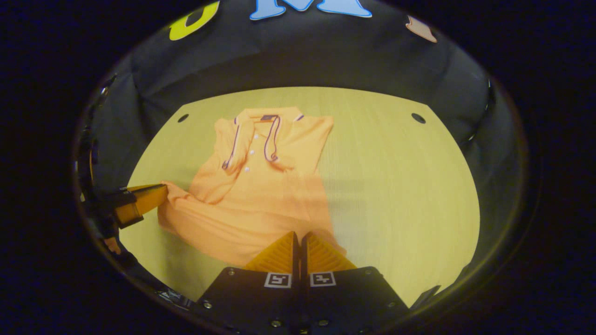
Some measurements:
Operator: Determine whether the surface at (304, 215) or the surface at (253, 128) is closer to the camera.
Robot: the surface at (304, 215)
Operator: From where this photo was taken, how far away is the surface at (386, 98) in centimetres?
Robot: 42.2 centimetres
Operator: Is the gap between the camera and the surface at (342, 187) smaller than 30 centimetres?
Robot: yes
